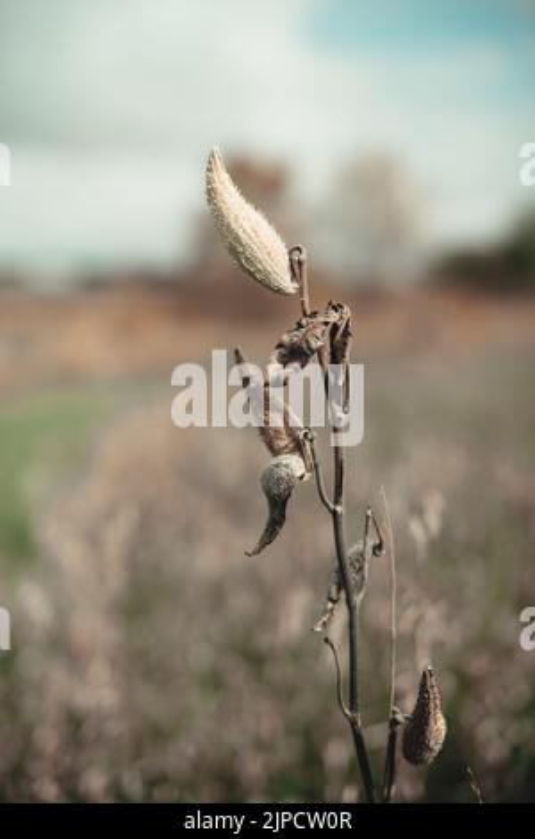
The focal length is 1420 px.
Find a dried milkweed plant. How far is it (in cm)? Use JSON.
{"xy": [304, 465], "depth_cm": 82.0}
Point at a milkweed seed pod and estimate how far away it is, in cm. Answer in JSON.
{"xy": [246, 231], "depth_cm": 81.3}
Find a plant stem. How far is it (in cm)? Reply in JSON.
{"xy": [337, 539], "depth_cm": 83.4}
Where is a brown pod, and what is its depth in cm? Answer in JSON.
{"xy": [277, 495], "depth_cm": 80.6}
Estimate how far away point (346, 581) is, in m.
0.849
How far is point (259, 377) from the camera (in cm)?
81.3
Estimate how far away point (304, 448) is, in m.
0.824
